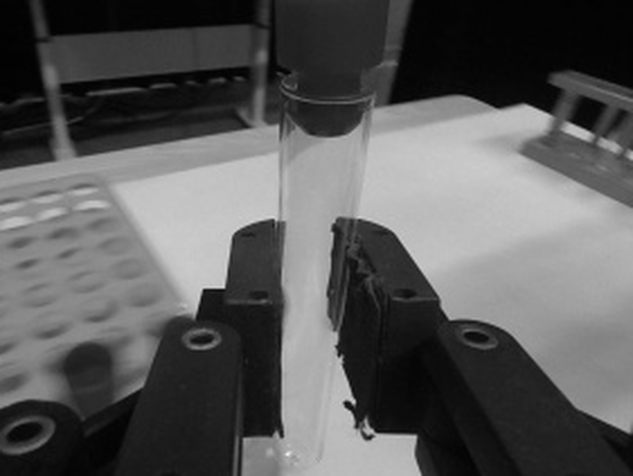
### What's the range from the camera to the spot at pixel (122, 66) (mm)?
1626

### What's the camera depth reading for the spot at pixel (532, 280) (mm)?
372

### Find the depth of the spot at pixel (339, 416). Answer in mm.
254

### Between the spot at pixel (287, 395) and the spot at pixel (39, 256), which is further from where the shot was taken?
spot at pixel (39, 256)

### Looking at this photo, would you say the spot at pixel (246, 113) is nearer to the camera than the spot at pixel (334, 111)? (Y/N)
N

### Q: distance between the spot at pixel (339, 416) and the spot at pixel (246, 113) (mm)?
1893

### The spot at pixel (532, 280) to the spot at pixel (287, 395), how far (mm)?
322

